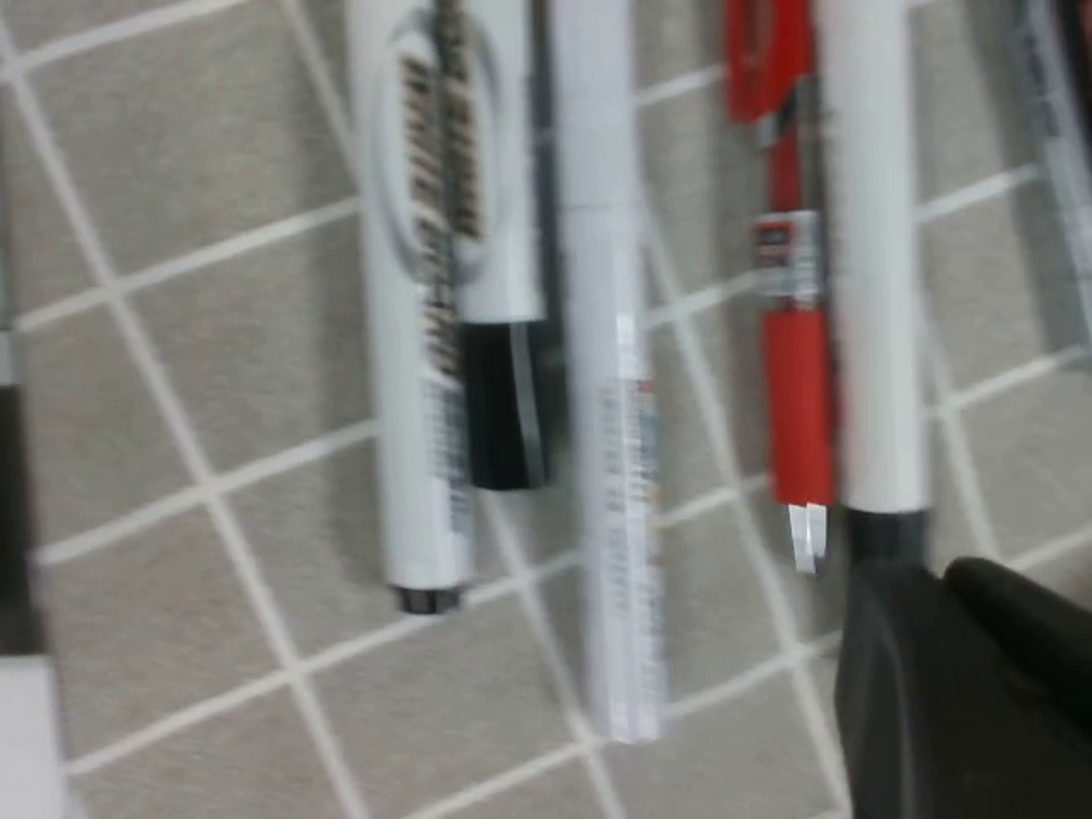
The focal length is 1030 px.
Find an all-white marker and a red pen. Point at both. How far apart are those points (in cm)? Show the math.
All-white marker: pixel (616, 478), depth ~ 19.5 cm
Red pen: pixel (790, 307), depth ~ 19.9 cm
Offset in the image plane ~ 4.7 cm
Depth offset = 19.9 - 19.5 = 0.4 cm
Total distance = sqrt(offset in the image plane**2 + depth offset**2) = sqrt(4.7**2 + 0.4**2) = 4.7 cm
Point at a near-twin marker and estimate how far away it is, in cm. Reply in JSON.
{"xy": [505, 256], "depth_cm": 18.4}
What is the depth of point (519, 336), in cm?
18.6
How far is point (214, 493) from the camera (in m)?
0.196
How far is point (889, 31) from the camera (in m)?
0.187
